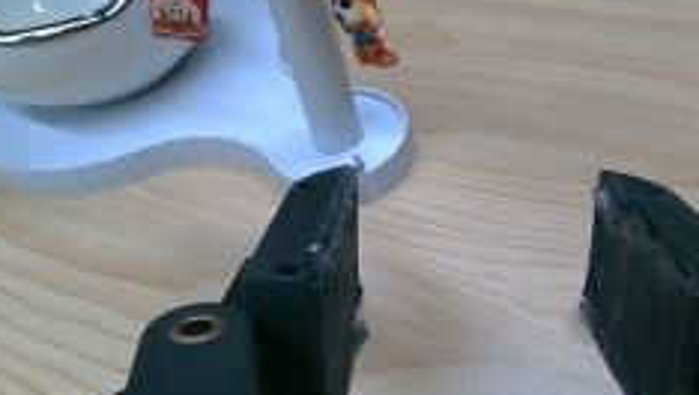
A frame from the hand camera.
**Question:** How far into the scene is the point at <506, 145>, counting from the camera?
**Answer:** 10.2in

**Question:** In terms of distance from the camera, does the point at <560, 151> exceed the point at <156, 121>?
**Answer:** no

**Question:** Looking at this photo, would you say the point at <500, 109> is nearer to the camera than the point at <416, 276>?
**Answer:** no

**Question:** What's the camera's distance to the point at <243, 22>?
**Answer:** 13.7in

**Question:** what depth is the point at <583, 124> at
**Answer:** 10.2in

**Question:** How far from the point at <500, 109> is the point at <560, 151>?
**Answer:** 1.4in

